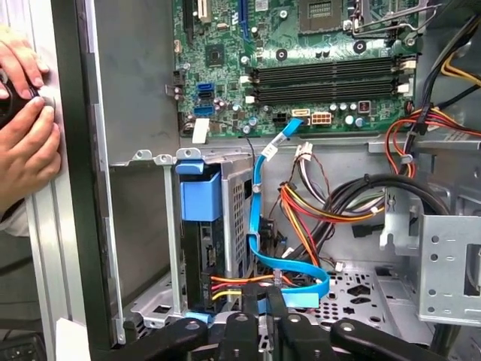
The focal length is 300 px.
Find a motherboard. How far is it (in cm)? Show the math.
Position in the image: (259, 63)
Edge pixels: (176, 68), (415, 68)
Size in pixels = 415 - 176 = 239 px
Physical size ≈ 23.8 cm
Distance from the camera = focal length · physical size / size in pixels = 300 · 23.8 / 239 = 29.9 cm
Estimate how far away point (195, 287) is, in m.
0.208
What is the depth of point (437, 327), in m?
0.179
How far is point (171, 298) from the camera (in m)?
0.244
